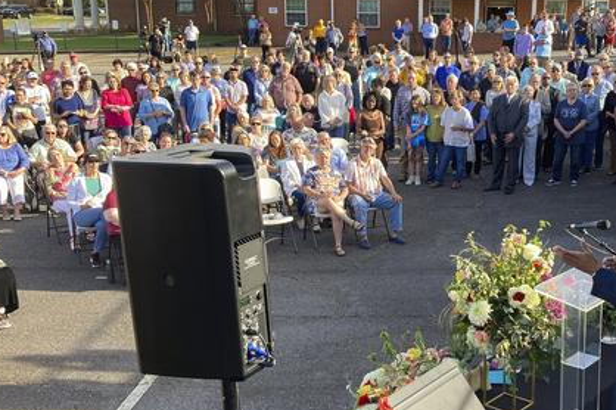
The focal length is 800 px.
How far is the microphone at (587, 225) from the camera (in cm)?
497.1
